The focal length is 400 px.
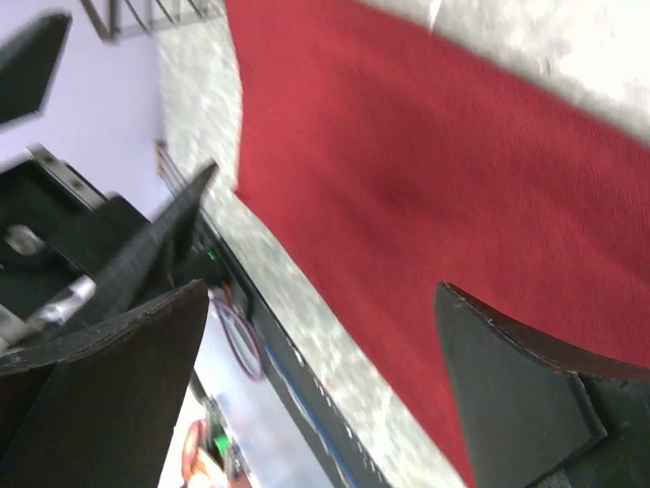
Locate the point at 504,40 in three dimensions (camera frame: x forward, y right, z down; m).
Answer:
(0.181, 0.078, -0.092)

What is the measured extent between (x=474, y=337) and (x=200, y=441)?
43.06 inches

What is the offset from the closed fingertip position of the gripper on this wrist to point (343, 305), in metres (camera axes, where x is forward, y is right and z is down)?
(0.200, 0.015, 0.037)

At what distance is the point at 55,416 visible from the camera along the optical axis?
0.070m

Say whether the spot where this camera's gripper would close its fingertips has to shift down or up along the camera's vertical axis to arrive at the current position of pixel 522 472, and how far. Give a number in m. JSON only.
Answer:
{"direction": "down", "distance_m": 0.029}

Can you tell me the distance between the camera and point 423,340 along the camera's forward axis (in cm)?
27.6

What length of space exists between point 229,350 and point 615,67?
67.9 cm

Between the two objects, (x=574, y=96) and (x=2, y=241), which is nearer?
(x=574, y=96)

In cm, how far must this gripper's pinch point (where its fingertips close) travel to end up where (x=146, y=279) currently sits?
11.4

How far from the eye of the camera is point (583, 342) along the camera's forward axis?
0.607 feet

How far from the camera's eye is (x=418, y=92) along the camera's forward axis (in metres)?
0.223

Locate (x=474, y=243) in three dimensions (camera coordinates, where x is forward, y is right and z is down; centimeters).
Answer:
(22.0, 7.8, 0.1)

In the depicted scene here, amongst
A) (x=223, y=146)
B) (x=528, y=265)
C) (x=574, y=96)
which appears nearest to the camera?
(x=574, y=96)

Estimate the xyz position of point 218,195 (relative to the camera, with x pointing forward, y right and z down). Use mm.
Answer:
(545, -156, -63)

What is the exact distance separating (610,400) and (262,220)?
1.335ft

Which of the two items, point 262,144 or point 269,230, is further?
point 269,230

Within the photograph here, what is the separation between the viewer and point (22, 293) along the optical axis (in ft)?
0.669

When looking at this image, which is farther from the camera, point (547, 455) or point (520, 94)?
point (520, 94)

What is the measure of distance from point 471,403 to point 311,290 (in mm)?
293

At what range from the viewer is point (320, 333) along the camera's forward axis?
1.333 feet

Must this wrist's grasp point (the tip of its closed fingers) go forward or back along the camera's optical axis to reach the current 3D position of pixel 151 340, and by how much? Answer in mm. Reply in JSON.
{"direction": "back", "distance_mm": 43}

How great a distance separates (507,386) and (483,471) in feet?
0.101

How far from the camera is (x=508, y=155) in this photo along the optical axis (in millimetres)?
189

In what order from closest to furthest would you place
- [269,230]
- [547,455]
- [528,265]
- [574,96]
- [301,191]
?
[547,455] < [574,96] < [528,265] < [301,191] < [269,230]

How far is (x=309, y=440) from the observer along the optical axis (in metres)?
0.493

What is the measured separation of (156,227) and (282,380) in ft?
1.202

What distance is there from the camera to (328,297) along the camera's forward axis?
1.204 ft
